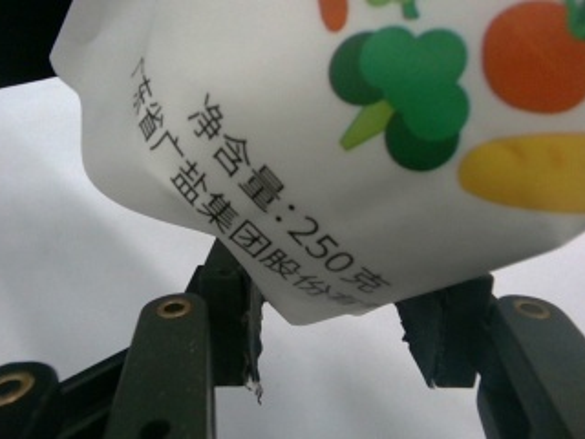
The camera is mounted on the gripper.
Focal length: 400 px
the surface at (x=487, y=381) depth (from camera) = 7.1 cm
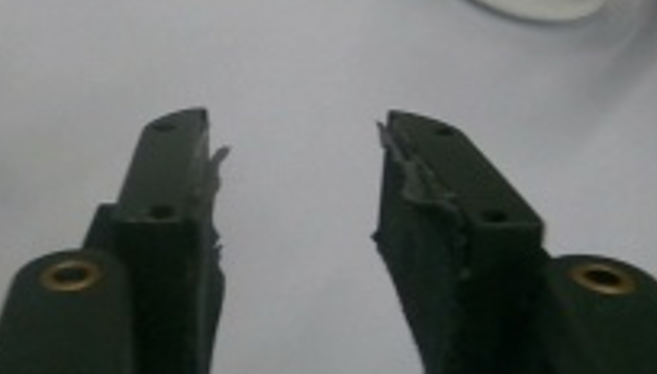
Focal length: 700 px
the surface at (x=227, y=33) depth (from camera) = 22.3 cm
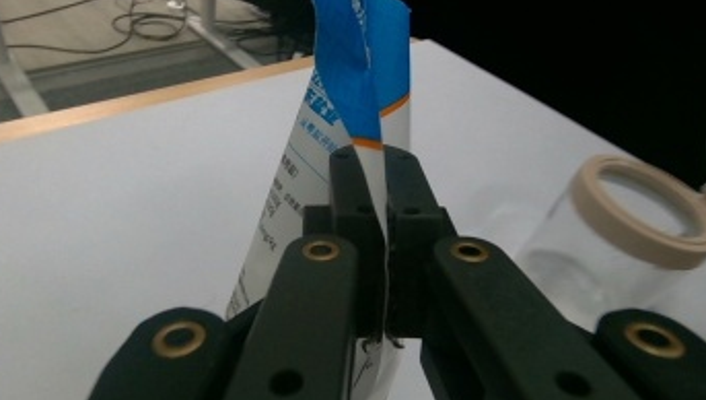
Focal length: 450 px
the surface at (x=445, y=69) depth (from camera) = 55.6 cm
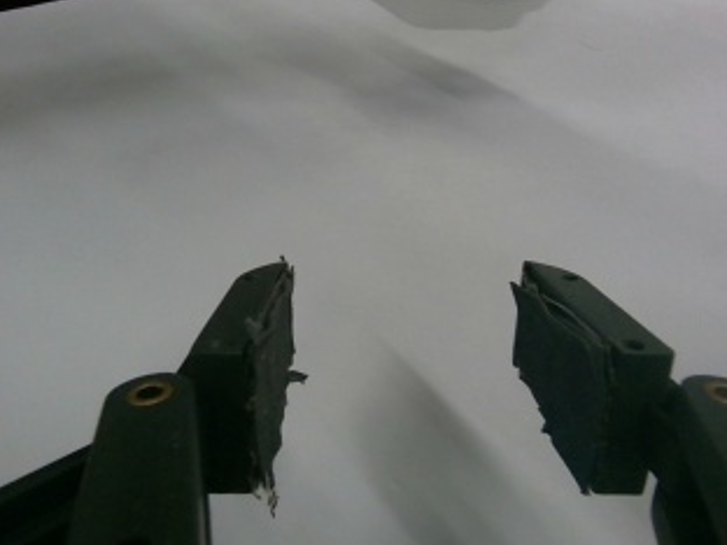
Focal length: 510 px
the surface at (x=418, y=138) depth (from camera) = 21.6 cm
